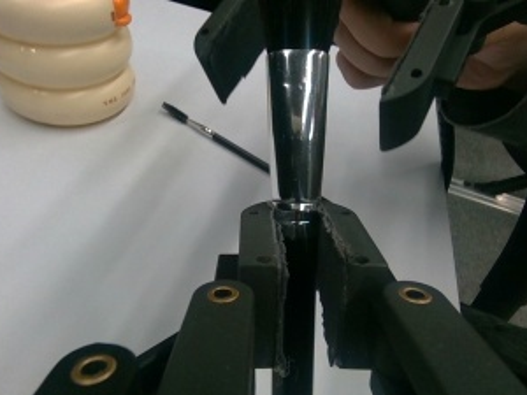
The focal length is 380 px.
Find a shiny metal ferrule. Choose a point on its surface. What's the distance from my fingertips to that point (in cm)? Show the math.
Where the fingertips would meet: pixel (294, 236), depth ≈ 11.4 cm
Shiny metal ferrule: pixel (299, 65), depth ≈ 8.6 cm
Forward = object depth − fingertip depth = 8.6 − 11.4 = -2.8 cm
Right of the fingertips ≈ -0.1 cm
Down from the fingertips ≈ -4.0 cm
Total distance = √(forward² + right² + down²) = √((-2.8)² + (-0.1)² + (-4.0)²) = 4.9 cm
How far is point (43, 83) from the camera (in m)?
0.27
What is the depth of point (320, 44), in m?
0.09
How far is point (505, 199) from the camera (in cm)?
113.0
